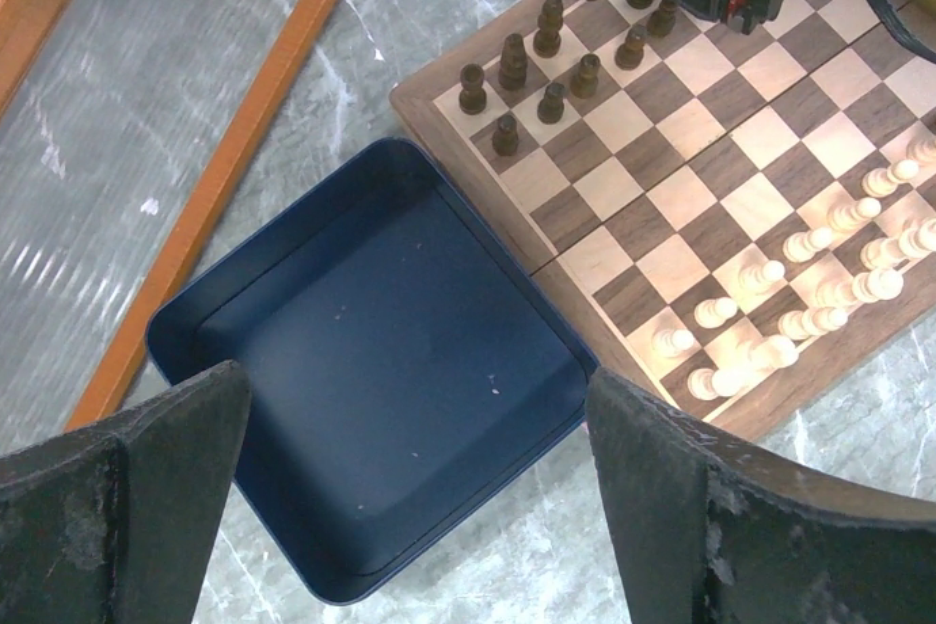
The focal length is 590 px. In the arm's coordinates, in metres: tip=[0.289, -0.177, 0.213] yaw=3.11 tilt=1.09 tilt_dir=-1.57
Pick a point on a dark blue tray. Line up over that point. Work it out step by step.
Dark blue tray: pixel (410, 354)
Going straight down, the gripper lands at: (448, 402)
Gap right in the image ≈ -0.023 m
Gap up in the image ≈ 0.028 m
Image right, in the arm's axes = (cos(yaw), sin(yaw)) = (cos(3.11), sin(3.11)) = (-1.000, 0.032)
Image up, in the arm's axes = (-sin(yaw), cos(yaw)) = (-0.032, -1.000)
Move = gap right * image right + gap up * image up = -0.023 * (-1.000, 0.032) + 0.028 * (-0.032, -1.000) = (0.022, -0.029) m
Goal = tip + move = (0.289, -0.177) + (0.022, -0.029) = (0.311, -0.206) m
Distance to move = sqrt(0.022^2 + (-0.029)^2) = 0.036 m
Lined up already (within 0.02 m)? 0.036 >= 0.02, so no
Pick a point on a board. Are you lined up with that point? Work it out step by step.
Board: pixel (650, 193)
Going straight down, the gripper lands at: (448, 402)
Gap right in the image ≈ 0.116 m
Gap up in the image ≈ 0.119 m
Image right, in the arm's axes = (cos(yaw), sin(yaw)) = (cos(3.11), sin(3.11)) = (-1.000, 0.032)
Image up, in the arm's axes = (-sin(yaw), cos(yaw)) = (-0.032, -1.000)
Move = gap right * image right + gap up * image up = 0.116 * (-1.000, 0.032) + 0.119 * (-0.032, -1.000) = (-0.120, -0.115) m
Goal = tip + move = (0.289, -0.177) + (-0.120, -0.115) = (0.169, -0.292) m
Distance to move = sqrt((-0.120)^2 + (-0.115)^2) = 0.166 m
Lined up (within 0.02 m)? 0.166 >= 0.02, so no
